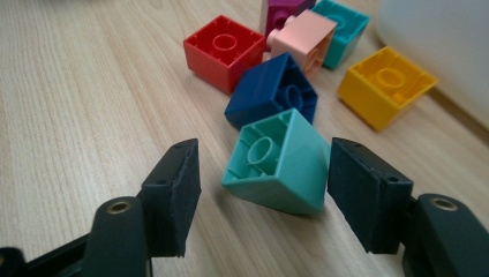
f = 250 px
- width (the teal block seen at 276,174): 36 millimetres
- the teal block seen at 276,174 camera depth: 74 millimetres
